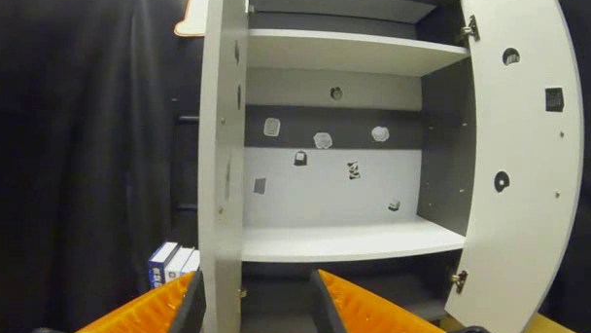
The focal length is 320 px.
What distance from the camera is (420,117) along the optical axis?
2.705 ft

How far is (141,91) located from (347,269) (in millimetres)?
900

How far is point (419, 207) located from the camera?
2.765 feet

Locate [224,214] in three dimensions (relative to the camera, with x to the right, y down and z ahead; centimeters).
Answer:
(-7.7, 6.1, 33.0)

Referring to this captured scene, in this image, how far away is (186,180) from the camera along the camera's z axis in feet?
3.060

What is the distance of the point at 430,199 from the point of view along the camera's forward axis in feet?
2.570

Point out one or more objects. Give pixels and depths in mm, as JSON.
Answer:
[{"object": "shoe cabinet", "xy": [346, 75], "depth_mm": 794}]

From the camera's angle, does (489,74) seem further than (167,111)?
No

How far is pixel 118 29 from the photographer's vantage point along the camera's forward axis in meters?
0.771

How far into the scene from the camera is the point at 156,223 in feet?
3.063

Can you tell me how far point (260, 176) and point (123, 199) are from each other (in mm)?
453

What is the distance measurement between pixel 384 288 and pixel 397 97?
58.7cm

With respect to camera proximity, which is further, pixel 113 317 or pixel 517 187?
pixel 517 187

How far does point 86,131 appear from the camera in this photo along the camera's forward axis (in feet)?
2.232

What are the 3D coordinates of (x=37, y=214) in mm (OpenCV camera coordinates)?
(-537, 135, 486)

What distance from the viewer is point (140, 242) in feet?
2.982

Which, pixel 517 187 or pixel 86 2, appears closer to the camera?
pixel 517 187

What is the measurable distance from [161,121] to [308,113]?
466 mm
